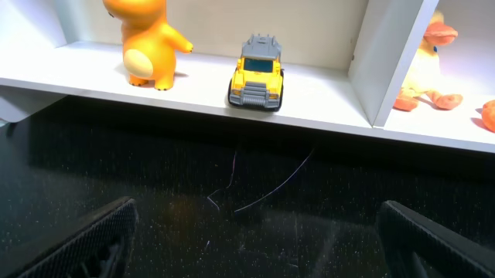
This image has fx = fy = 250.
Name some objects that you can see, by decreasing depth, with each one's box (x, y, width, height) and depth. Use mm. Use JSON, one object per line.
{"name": "yellow plush duck", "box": [394, 11, 69, 100], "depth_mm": 322}
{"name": "orange dinosaur figurine", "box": [482, 100, 13, 32], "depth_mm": 304}
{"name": "orange dinosaur figurine", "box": [103, 0, 90, 90], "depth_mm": 298}
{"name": "yellow toy truck", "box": [228, 35, 56, 76], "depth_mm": 271}

